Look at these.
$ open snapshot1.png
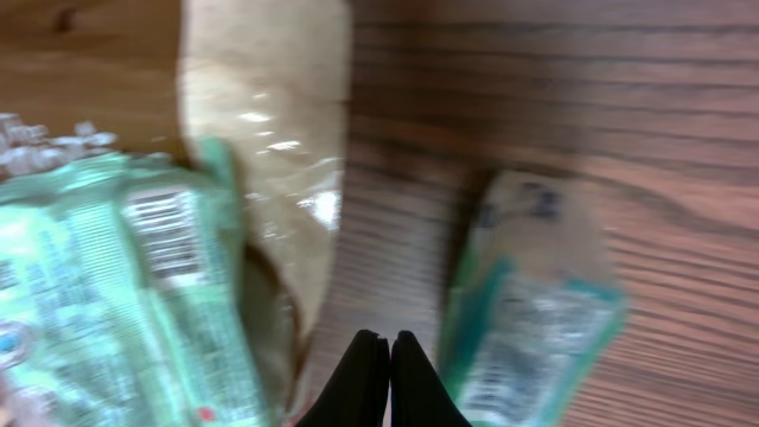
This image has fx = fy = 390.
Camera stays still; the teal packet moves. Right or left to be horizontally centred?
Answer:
left
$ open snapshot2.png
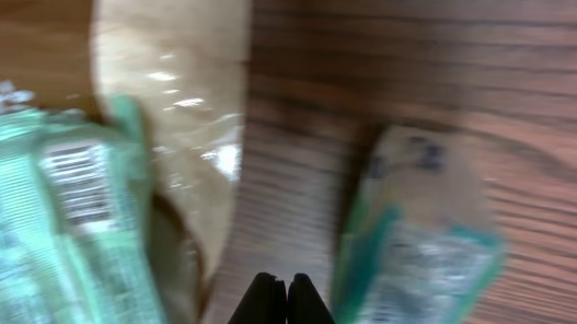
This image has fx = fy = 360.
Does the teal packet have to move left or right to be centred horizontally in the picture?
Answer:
left
